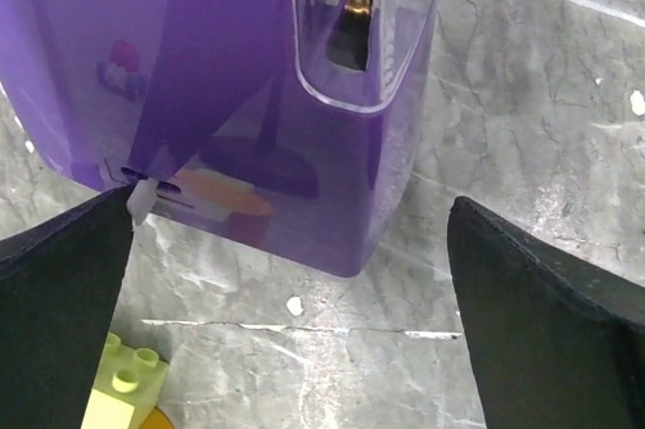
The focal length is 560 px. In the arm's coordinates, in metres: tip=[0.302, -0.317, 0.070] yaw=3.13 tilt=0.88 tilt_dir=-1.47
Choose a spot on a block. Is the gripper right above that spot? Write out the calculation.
Block: pixel (130, 376)
Where the gripper would land: (289, 204)
Gap right in the picture ≈ -0.063 m
Gap up in the picture ≈ -0.068 m
Picture right, in the arm's axes = (cos(yaw), sin(yaw)) = (cos(3.13), sin(3.13)) = (-1.000, 0.012)
Picture up, in the arm's axes = (-sin(yaw), cos(yaw)) = (-0.012, -1.000)
Move = gap right × picture right + gap up × picture up = -0.063 × (-1.000, 0.012) + (-0.068) × (-0.012, -1.000) = (0.064, 0.067) m
Target = tip + move = (0.302, -0.317) + (0.064, 0.067) = (0.366, -0.250) m
Distance to move = √(0.064² + 0.067²) = 0.093 m
Lined up (within 0.02 m)? 0.093 ≥ 0.02, so no
